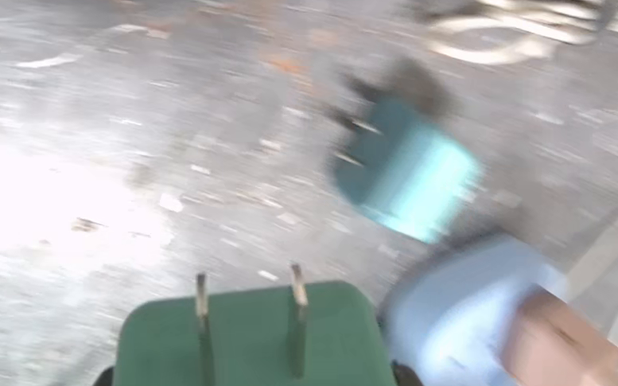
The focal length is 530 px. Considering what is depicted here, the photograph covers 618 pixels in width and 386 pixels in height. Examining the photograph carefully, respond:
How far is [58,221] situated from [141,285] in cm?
4.2

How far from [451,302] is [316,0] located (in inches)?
6.09

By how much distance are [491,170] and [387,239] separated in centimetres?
6.6

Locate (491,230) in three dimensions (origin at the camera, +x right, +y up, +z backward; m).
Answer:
(0.098, -0.016, -0.309)

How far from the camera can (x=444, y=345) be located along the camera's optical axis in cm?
27.5

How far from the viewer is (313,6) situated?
175 mm

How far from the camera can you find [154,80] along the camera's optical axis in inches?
6.19

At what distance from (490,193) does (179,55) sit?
0.193 m

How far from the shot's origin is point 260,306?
0.291 ft

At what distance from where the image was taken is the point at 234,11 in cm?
16.0

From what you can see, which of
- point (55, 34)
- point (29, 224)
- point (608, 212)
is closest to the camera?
point (55, 34)

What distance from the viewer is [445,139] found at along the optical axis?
205 mm

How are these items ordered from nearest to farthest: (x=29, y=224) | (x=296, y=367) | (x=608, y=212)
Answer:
(x=296, y=367) → (x=29, y=224) → (x=608, y=212)

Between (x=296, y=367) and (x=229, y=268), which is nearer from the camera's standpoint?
(x=296, y=367)

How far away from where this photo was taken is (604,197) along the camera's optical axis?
369 millimetres

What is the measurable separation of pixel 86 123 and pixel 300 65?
7.4cm

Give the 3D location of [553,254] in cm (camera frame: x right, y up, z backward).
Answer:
(15.3, -3.3, -36.8)

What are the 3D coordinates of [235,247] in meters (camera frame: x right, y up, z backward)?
(-0.029, -0.018, -0.211)

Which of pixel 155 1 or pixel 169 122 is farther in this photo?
pixel 169 122

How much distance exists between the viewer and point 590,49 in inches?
10.99

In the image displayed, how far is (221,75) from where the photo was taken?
6.66 inches

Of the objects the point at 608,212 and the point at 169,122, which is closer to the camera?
the point at 169,122

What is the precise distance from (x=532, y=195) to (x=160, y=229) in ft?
0.723
